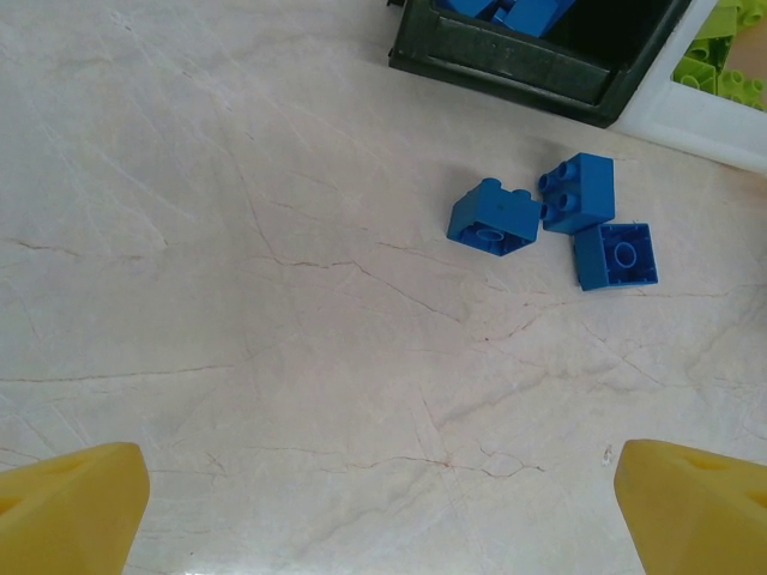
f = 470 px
in gripper frame, up/down to the black bin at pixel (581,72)? Give it in inches.
2.7 up
Project the fingertip-to-studs-up blue brick at pixel (494,221) vector onto the approach axis: how long is it? Give it in inches. Digits only.
5.2
gripper has to go left to reach the blue lego at pixel (614,252)?
No.
Relative to the hand, does the black bin fall on the left or right?
right
3.2 inches forward along the gripper axis — would that still leave it short of the blue lego at pixel (614,252)?
Yes.
Do we move right or left to line up with the studs-up blue brick at pixel (494,221)?
right
In the wrist camera, up or down from the end effector centerline, how far is the studs-up blue brick at pixel (494,221)? Give it in inches.
0.3 up
Is the gripper going to be short of the black bin even after moving 3 inches in the direction it points?
Yes.
